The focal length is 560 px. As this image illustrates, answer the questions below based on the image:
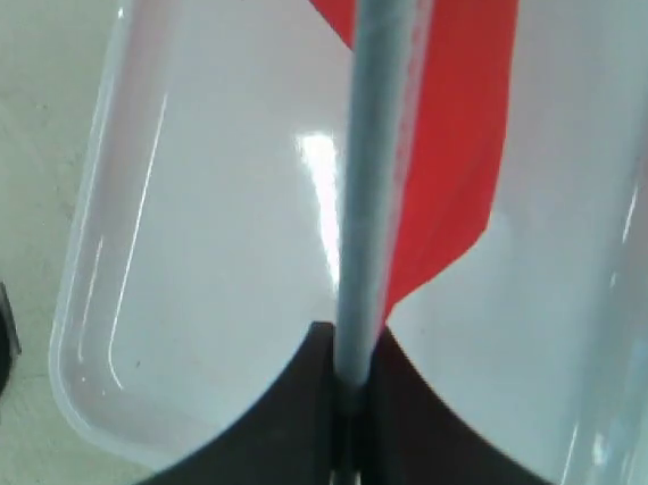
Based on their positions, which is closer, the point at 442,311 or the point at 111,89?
the point at 442,311

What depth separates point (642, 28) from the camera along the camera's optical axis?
16.1 centimetres

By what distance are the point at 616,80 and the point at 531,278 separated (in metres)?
0.064

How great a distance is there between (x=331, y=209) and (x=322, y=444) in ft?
0.385

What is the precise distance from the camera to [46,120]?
217 mm

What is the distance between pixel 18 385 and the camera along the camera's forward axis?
0.224 m

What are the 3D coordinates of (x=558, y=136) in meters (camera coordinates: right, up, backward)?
(0.071, 0.032, -0.167)

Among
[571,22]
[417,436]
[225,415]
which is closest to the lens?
[417,436]

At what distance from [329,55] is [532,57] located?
0.064 meters

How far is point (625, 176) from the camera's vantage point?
0.533 feet

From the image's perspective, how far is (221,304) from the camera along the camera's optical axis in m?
0.198

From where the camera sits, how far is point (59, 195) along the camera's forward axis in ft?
0.709

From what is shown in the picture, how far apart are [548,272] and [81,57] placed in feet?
0.600

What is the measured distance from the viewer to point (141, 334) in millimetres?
207

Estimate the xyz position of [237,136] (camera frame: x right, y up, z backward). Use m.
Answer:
(-0.030, 0.037, -0.195)

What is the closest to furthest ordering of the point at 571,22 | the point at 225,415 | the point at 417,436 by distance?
the point at 417,436
the point at 571,22
the point at 225,415

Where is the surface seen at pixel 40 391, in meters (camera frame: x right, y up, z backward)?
(-0.109, -0.057, -0.221)

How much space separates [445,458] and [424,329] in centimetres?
11.1

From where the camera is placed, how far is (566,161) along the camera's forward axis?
0.167 metres

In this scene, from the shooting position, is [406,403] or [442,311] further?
[442,311]

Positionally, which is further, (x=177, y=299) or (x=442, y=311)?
(x=177, y=299)

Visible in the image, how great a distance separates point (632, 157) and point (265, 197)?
11.4cm

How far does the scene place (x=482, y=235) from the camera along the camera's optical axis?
0.174m
